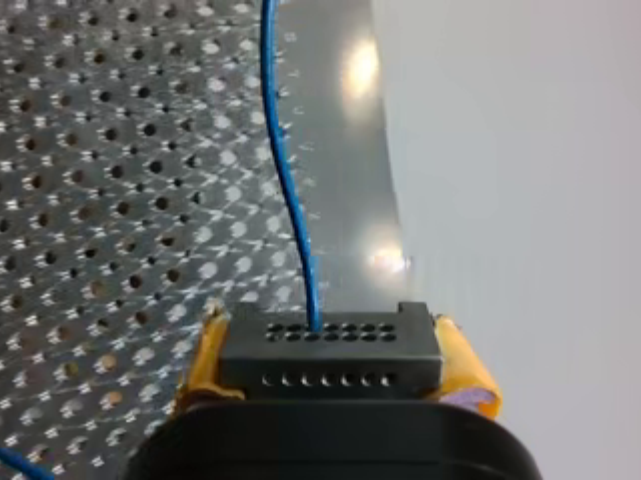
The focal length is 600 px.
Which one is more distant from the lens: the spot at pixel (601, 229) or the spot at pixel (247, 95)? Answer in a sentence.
Between the spot at pixel (601, 229) and the spot at pixel (247, 95), the object deeper in the scene is the spot at pixel (601, 229).

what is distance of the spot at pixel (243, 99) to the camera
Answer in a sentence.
Measured from the camera, the spot at pixel (243, 99) is 333 millimeters away.

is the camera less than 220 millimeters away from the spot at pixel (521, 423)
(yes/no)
No

